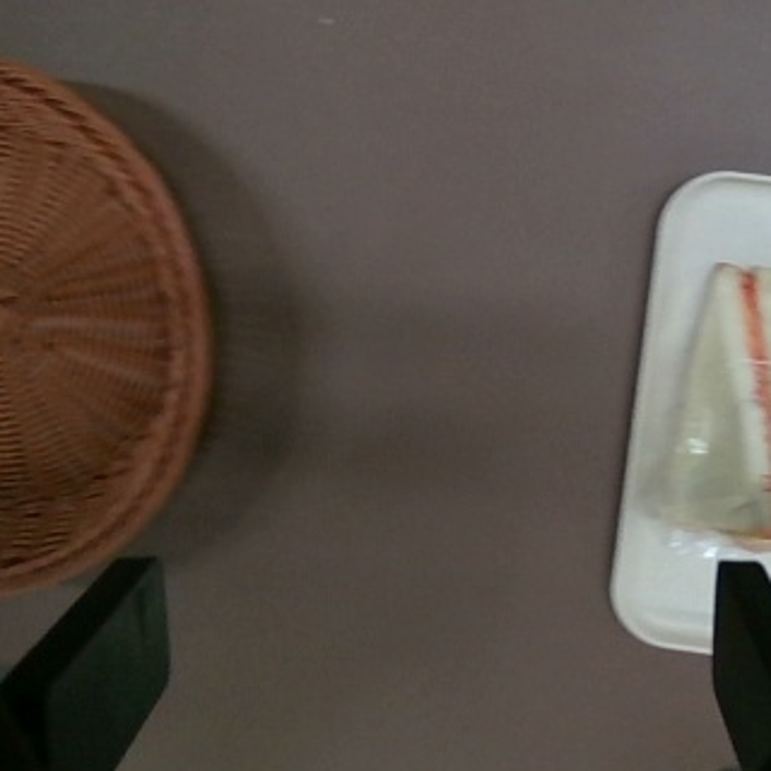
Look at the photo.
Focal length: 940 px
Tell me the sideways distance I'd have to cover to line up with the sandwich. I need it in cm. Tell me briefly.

Approximately 14.2 cm right.

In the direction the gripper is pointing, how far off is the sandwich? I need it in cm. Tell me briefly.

Roughly 32.3 cm.

